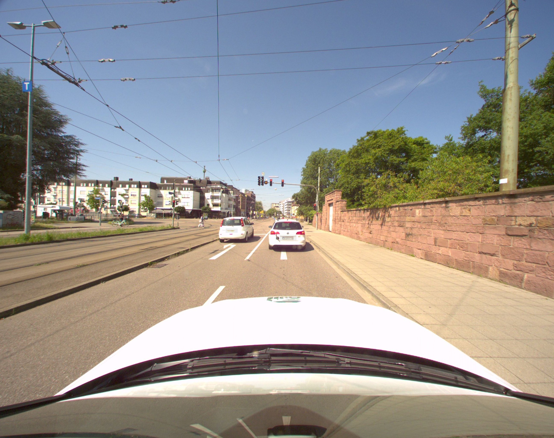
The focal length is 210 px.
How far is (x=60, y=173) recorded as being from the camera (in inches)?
1190

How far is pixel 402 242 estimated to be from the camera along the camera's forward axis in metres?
8.06

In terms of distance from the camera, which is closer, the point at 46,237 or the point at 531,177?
the point at 46,237

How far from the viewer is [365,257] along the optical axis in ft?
23.8

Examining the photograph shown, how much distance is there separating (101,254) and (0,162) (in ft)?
110

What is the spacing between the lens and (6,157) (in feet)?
86.0

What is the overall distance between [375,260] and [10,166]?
42.8m

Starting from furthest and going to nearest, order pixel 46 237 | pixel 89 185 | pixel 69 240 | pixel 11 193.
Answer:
1. pixel 89 185
2. pixel 11 193
3. pixel 69 240
4. pixel 46 237

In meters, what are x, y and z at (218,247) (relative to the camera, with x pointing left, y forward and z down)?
(3.14, 10.51, 1.50)

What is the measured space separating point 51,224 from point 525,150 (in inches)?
1626

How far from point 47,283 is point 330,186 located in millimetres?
32842

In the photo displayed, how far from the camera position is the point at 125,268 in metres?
5.94

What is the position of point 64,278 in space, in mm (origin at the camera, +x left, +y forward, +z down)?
(5083, 4869, 1416)

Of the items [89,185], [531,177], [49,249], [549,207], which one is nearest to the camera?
[549,207]

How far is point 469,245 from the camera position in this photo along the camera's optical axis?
519 centimetres

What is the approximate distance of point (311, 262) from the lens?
22.9ft

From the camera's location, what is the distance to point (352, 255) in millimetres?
7599

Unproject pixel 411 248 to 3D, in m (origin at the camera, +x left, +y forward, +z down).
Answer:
(-4.76, 7.53, 1.11)

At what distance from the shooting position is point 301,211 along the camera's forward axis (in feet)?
204

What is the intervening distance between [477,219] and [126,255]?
10.8 metres

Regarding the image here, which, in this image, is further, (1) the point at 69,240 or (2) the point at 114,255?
(1) the point at 69,240

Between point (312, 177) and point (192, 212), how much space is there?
177 feet

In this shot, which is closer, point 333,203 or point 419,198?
point 419,198
